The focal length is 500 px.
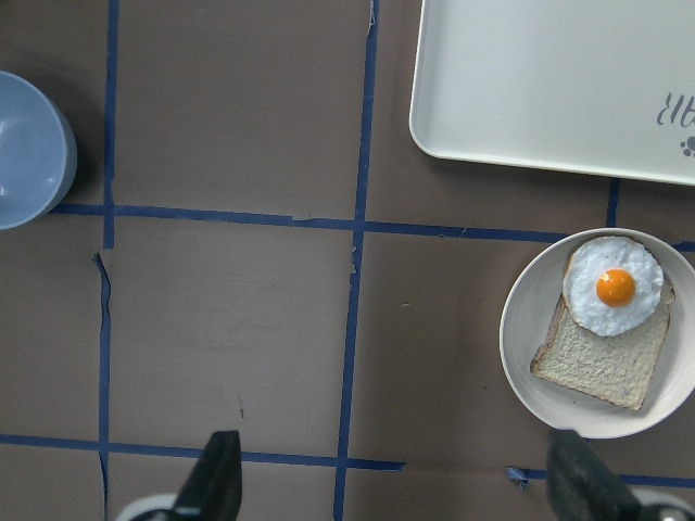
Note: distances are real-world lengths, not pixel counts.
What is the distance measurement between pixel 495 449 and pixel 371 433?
125 mm

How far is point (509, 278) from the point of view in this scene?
1.588 feet

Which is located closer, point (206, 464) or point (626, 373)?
point (206, 464)

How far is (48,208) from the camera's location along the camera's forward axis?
0.45 m

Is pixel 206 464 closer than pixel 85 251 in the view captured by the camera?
Yes

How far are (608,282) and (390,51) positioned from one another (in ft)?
0.95

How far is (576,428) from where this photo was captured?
476mm

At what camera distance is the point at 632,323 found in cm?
46.1

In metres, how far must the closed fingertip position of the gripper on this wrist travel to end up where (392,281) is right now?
0.33

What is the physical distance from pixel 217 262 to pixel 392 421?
0.764 ft

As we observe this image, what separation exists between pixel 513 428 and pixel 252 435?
259mm

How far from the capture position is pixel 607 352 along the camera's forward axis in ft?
1.54

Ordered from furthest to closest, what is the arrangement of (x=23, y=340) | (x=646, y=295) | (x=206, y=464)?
(x=23, y=340)
(x=646, y=295)
(x=206, y=464)

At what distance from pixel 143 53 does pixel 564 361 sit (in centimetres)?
48.8

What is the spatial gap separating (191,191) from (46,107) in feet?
0.47

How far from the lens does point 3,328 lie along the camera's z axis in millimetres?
492

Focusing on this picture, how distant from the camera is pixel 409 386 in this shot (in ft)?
1.63

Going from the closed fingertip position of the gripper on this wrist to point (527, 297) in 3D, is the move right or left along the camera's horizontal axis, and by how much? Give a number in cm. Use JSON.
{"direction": "right", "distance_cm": 15.5}

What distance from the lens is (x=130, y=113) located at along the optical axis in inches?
18.59

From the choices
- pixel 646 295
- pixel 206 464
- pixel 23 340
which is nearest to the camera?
pixel 206 464

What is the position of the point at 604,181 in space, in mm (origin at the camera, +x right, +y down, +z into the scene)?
(238, -74, 475)

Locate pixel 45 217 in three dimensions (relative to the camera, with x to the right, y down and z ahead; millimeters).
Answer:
(-296, -40, 482)

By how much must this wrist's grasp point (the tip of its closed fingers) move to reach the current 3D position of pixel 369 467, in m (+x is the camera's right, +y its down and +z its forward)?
(0.006, 0.150, 0.343)

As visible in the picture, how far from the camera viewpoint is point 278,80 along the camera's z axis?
468 mm

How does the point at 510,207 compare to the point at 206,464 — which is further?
the point at 510,207

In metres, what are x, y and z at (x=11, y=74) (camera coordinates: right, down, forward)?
(-0.294, -0.160, 0.430)

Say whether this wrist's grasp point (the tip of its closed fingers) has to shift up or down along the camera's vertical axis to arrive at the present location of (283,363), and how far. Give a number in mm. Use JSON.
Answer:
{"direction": "down", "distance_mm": 43}
